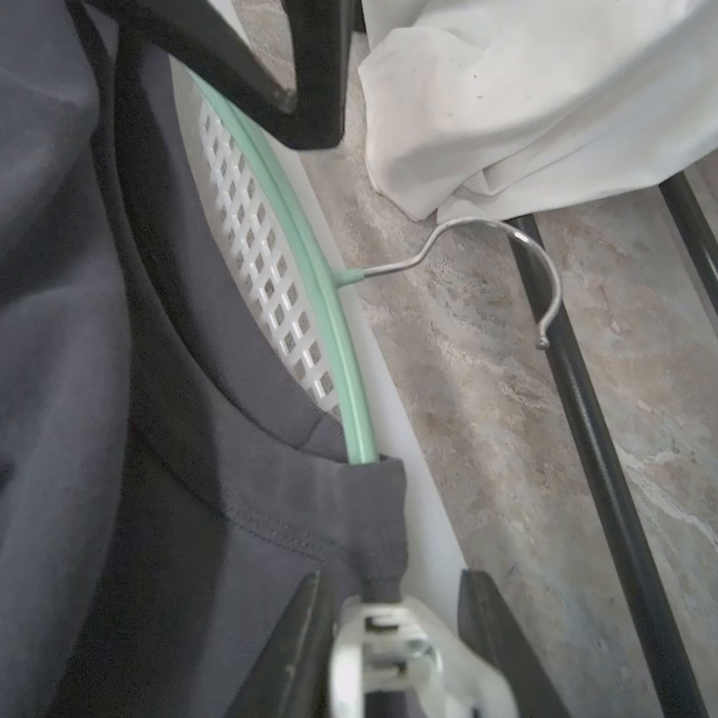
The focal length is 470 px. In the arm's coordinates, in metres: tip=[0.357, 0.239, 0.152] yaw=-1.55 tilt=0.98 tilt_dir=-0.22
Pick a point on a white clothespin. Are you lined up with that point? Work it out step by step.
White clothespin: at (396, 649)
Spot straight below the gripper: (396, 593)
Gap right in the picture ≈ -0.006 m
Gap up in the picture ≈ -0.008 m
Picture right, in the arm's axes = (cos(yaw), sin(yaw)) = (cos(-1.55), sin(-1.55)) = (0.021, -1.000)
Picture up, in the arm's axes = (-sin(yaw), cos(yaw)) = (1.000, 0.021)
Move = gap right × picture right + gap up × picture up = -0.006 × (0.021, -1.000) + (-0.008) × (1.000, 0.021) = (-0.008, 0.006) m
New position = tip + move = (0.357, 0.239) + (-0.008, 0.006) = (0.349, 0.245) m
Length of the move = √((-0.008)² + 0.006²) = 0.010 m
Lined up (within 0.02 m)? 0.010 < 0.02, so yes
